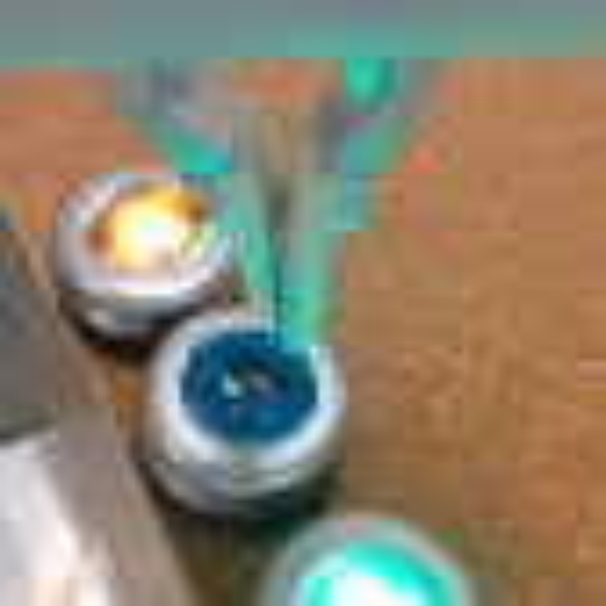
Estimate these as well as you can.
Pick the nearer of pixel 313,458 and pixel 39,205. pixel 313,458
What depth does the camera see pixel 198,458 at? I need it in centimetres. 23
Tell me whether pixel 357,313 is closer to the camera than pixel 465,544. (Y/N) N
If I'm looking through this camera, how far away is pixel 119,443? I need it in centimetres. 27
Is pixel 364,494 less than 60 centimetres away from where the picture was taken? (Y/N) Y
